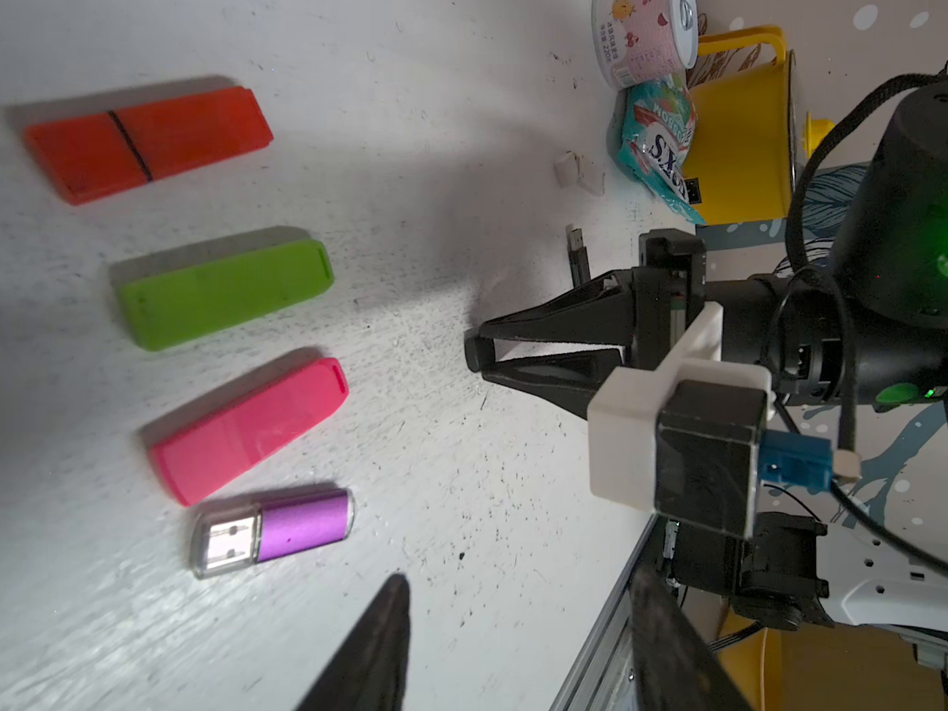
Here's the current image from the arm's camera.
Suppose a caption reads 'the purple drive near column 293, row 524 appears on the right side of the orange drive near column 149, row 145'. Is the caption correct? yes
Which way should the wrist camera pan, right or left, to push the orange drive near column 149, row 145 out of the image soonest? right
